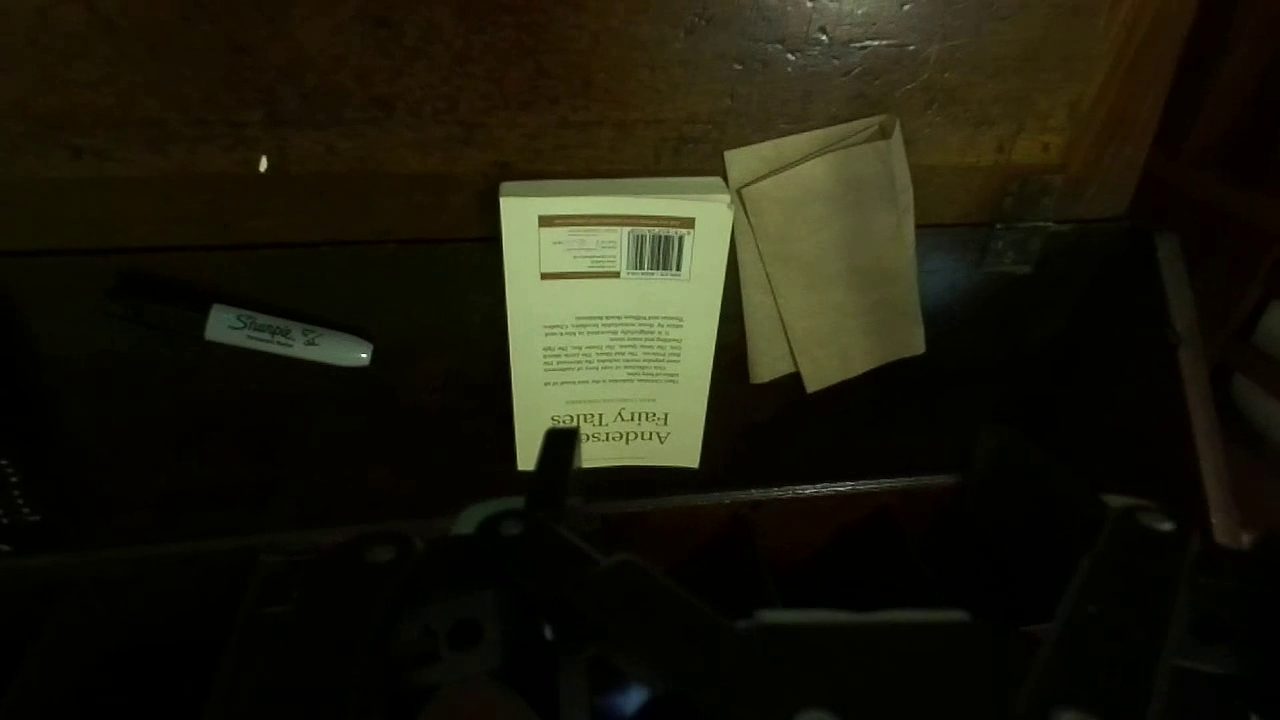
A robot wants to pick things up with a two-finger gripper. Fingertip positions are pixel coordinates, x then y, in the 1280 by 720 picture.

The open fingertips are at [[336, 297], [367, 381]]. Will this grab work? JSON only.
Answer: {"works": true}

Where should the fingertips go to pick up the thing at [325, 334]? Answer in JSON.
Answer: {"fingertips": [[277, 358], [278, 297]]}

